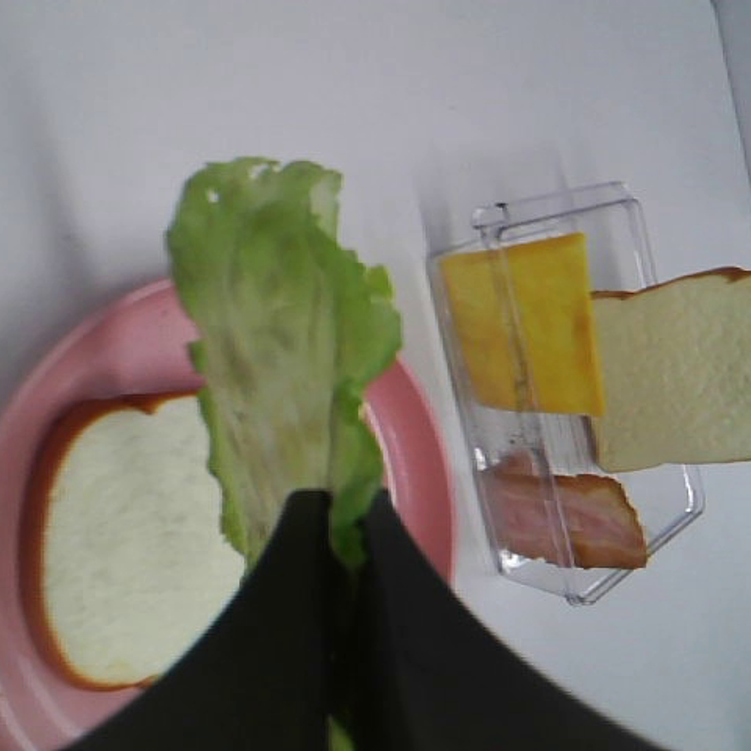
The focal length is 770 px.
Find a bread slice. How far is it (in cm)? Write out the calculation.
Position in the image: (717, 359)
Edge pixels: (704, 273), (721, 460)
Span in pixels = √((721 - 704)² + (460 - 273)²) = 188 px
True span ≈ 10.0 cm
Depth = focal length × true span / span in pixels = 770 × 10.0 / 188 = 41.0 cm
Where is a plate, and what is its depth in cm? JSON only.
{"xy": [130, 348], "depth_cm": 28.1}
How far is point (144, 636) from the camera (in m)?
0.26
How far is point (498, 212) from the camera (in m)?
0.37
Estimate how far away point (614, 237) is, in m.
0.44
